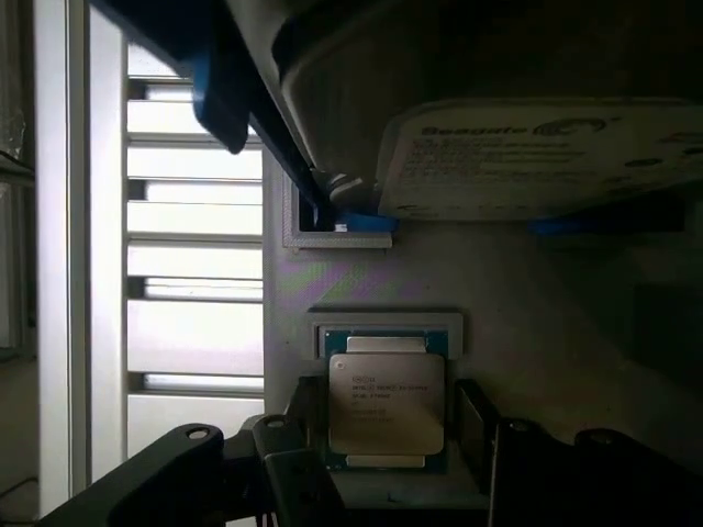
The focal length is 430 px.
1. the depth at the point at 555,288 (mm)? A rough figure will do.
around 166 mm
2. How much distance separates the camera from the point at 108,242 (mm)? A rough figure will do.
around 175 mm
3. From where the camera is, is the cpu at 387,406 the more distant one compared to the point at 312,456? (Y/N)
Y
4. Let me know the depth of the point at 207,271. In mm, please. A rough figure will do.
around 176 mm
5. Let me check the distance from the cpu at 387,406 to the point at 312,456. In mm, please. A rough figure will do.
around 74 mm
